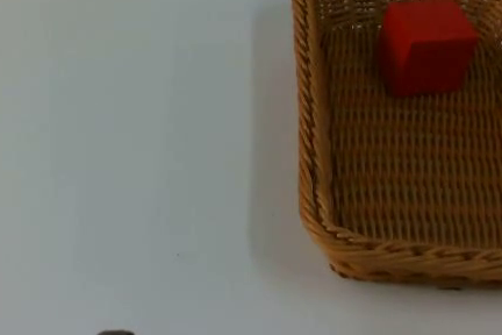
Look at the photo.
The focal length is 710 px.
Query: What does the cube at pixel (428, 38) measure across in centimeters?
Result: 6.8 centimeters
Query: Along the viewing direction, how far away is the cube at pixel (428, 38) in centimeters?
Result: 49.3 centimeters
